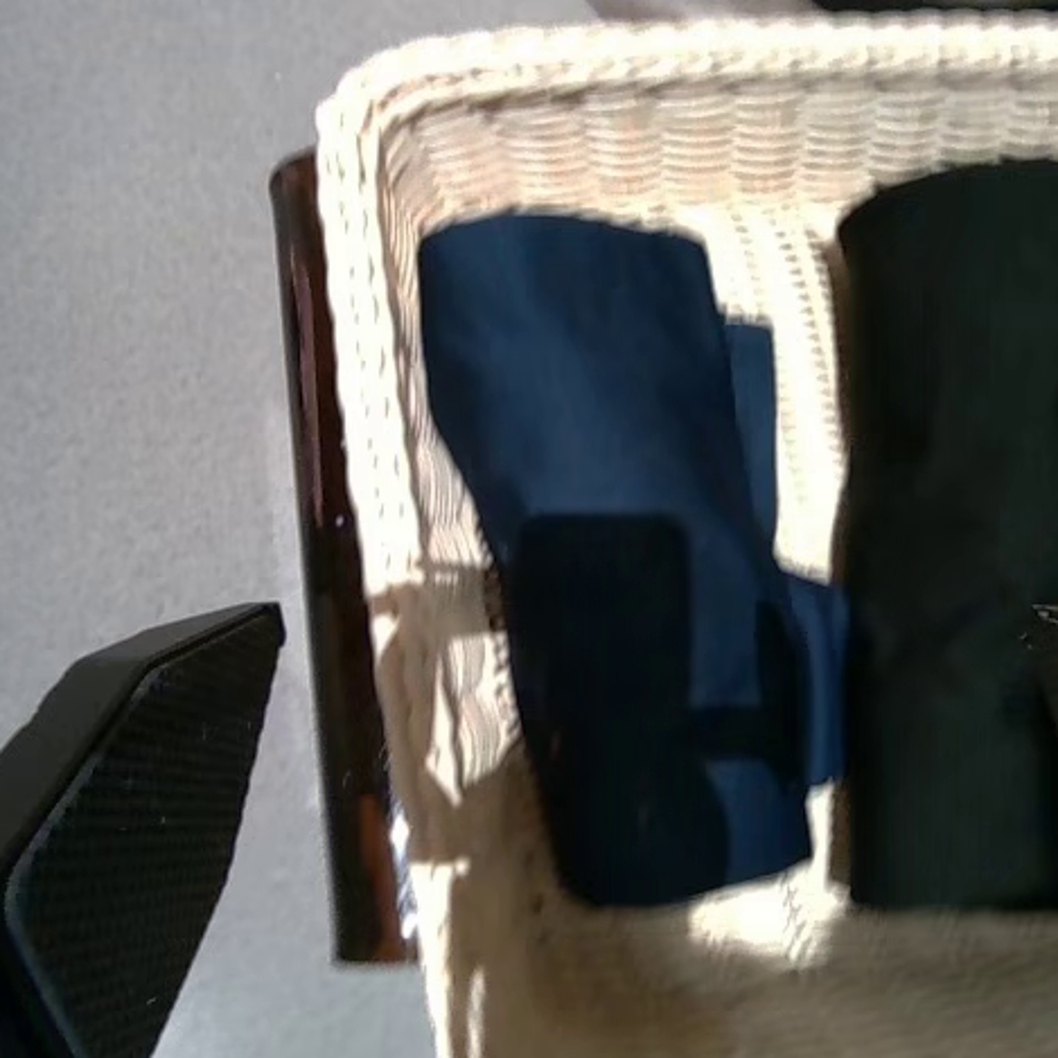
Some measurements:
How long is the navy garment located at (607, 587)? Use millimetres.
202 millimetres
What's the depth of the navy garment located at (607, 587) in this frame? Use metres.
0.253 metres
